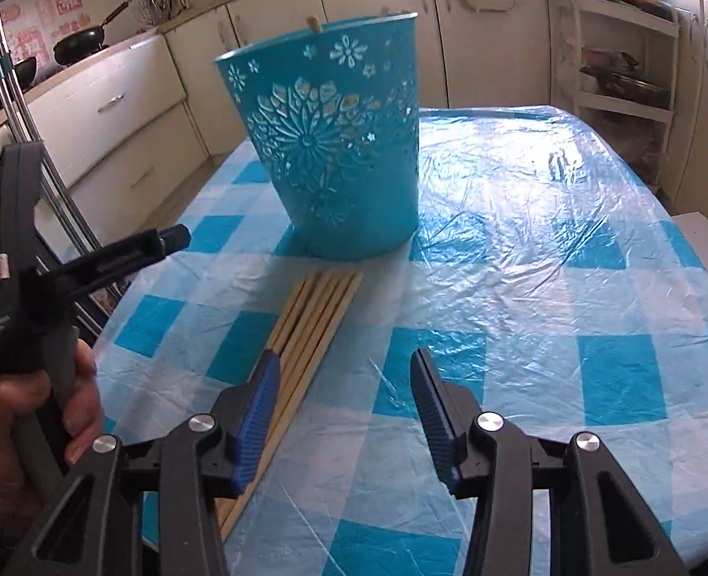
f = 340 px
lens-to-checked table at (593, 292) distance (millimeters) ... 178
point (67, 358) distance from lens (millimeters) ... 125
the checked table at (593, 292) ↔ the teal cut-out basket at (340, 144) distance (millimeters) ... 181
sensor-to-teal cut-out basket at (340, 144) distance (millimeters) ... 172
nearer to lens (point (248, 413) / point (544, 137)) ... point (248, 413)
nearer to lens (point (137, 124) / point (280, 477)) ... point (280, 477)
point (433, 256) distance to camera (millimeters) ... 231
